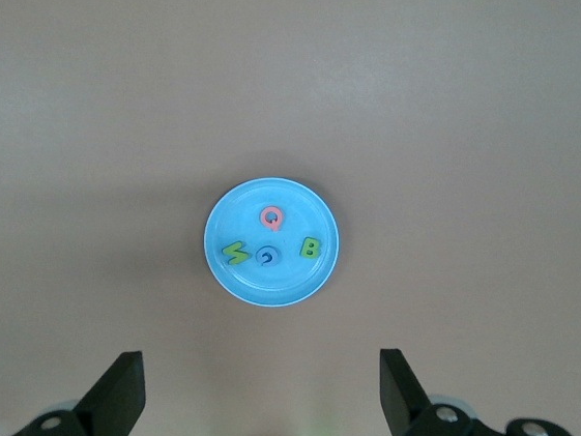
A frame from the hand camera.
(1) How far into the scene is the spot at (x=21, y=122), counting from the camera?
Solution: 22.5 in or so.
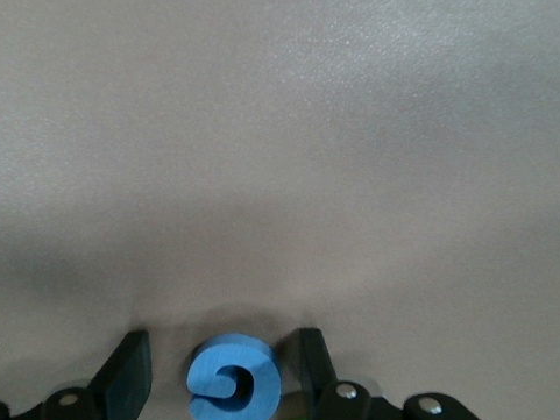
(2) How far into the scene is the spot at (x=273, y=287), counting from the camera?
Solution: 6.1 in or so.
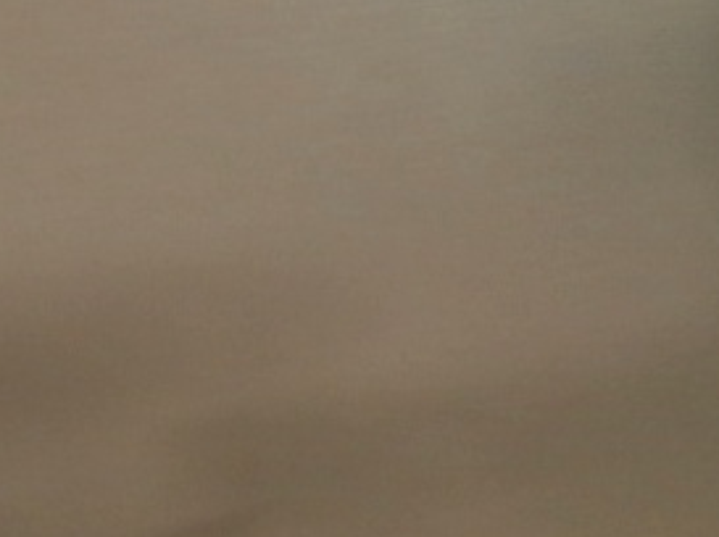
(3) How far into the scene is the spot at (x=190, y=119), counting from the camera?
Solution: 8.6 in or so.
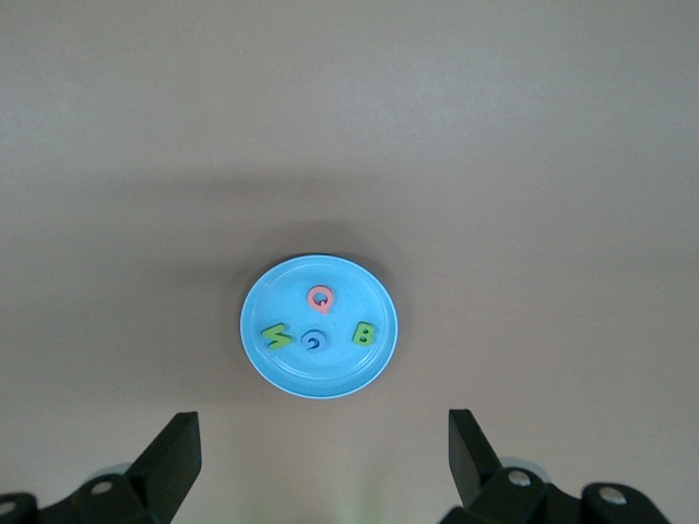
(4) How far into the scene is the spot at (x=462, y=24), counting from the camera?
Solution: 17.9 in or so.
